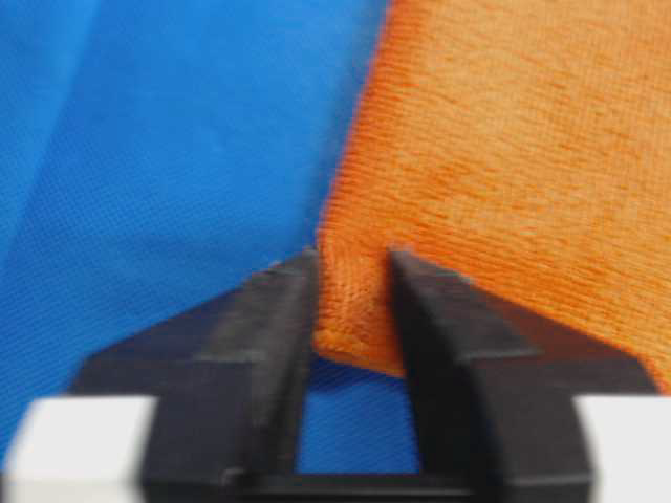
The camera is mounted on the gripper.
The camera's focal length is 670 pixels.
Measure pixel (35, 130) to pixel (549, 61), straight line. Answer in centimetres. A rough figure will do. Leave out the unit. 13
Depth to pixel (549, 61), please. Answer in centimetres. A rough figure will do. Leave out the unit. 17
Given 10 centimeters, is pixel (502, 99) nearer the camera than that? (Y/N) N
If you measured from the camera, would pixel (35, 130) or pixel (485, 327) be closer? pixel (485, 327)
